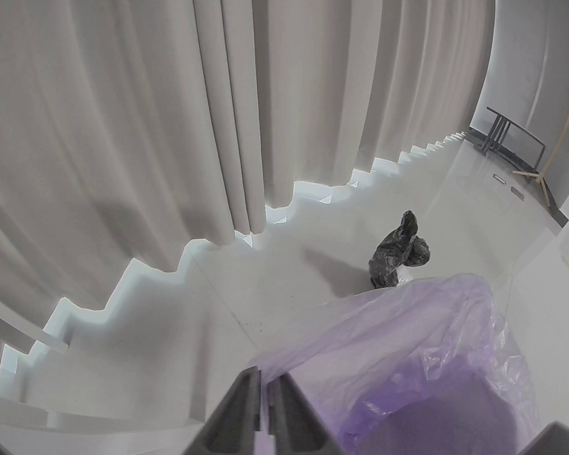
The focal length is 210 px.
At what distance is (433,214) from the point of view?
0.713 metres

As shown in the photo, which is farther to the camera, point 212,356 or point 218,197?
point 218,197

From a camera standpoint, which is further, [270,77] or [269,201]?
[269,201]

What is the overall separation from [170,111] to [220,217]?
23.2 centimetres

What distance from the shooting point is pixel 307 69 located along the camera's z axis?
46.0 cm

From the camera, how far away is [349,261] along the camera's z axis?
522 mm

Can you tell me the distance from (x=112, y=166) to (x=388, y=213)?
0.748m

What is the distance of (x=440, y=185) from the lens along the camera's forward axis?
0.900 m

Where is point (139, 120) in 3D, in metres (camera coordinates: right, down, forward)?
(-0.234, -0.189, 0.288)

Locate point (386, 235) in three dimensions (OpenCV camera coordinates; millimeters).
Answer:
(307, 16, 608)

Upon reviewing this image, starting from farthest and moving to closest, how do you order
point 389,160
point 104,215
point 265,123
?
point 389,160 > point 265,123 > point 104,215

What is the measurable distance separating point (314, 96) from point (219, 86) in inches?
12.44

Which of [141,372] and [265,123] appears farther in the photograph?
[265,123]

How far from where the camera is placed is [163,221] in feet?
1.272

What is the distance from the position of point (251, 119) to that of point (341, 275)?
386 mm

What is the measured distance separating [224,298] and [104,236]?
0.303 meters

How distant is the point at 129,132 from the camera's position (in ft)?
0.874

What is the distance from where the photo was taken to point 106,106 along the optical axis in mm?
210

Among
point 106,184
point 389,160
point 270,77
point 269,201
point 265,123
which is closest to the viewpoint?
point 106,184

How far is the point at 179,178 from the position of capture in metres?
0.376

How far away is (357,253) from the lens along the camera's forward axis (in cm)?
54.5

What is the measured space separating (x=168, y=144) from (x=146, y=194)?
0.320 ft

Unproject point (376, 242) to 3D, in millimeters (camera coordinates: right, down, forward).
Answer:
(261, 37, 580)
